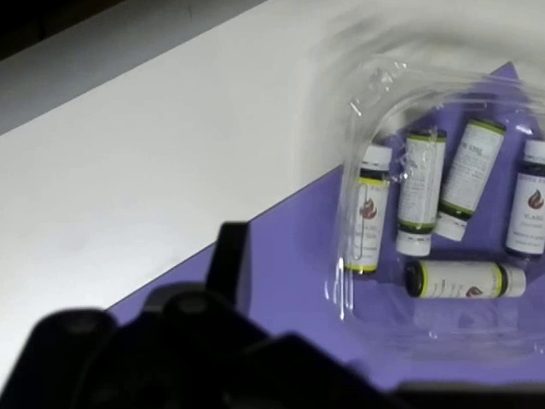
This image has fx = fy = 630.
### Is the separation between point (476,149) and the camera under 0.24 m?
No

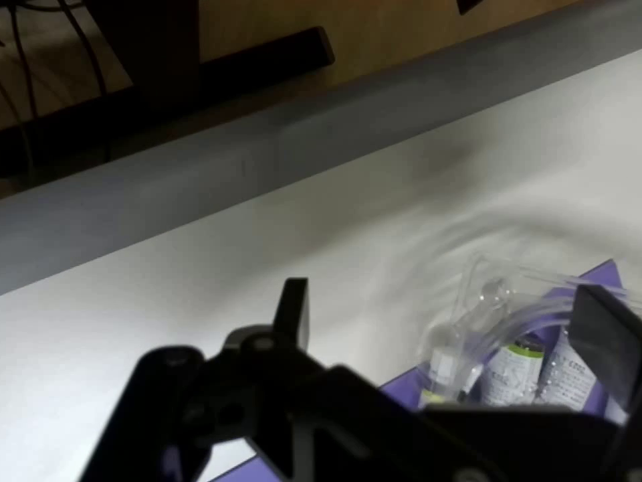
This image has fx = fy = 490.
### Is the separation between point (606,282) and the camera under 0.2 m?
No

